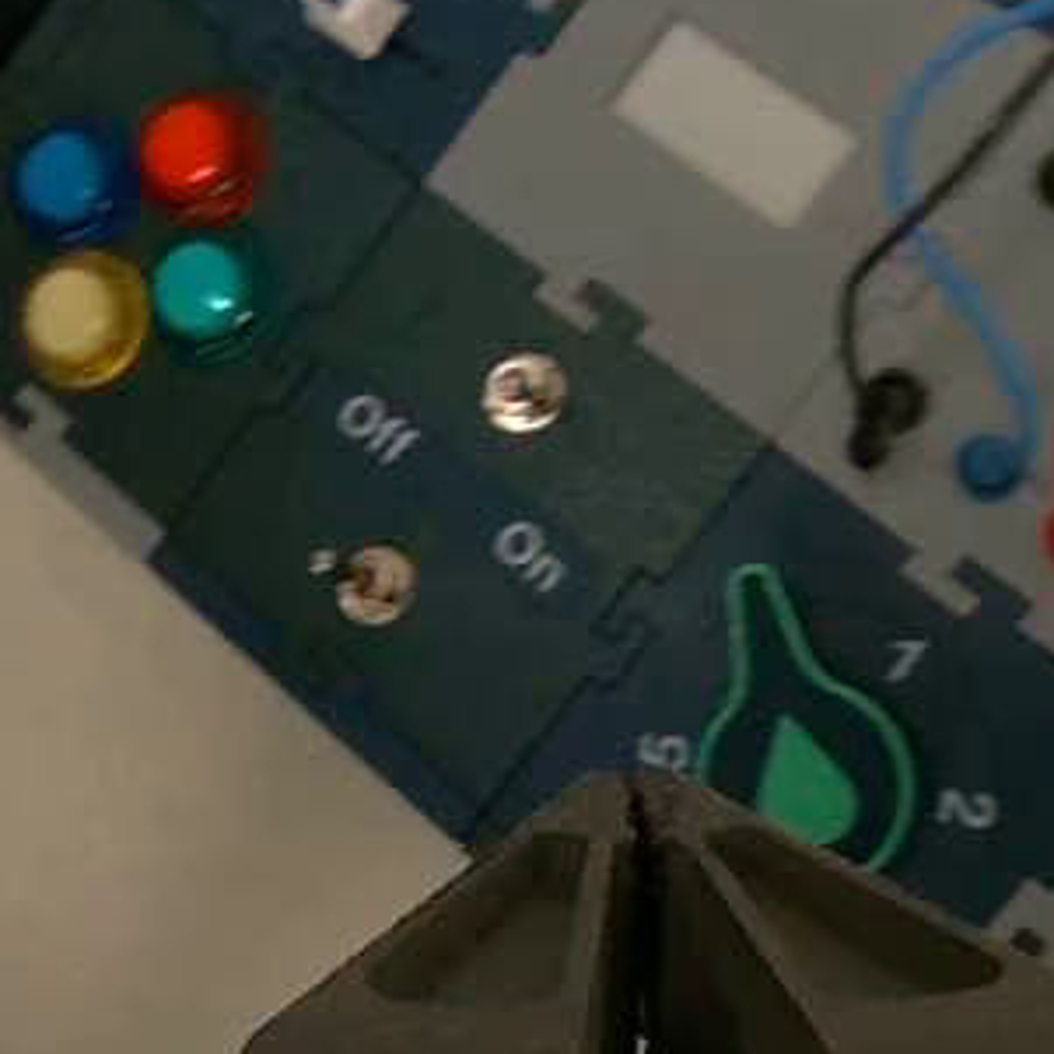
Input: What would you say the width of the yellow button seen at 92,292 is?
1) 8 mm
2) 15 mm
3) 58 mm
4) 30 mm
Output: 4
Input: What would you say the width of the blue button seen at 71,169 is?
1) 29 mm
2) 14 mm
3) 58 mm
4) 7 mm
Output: 1
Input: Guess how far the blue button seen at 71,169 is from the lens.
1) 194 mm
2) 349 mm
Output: 2
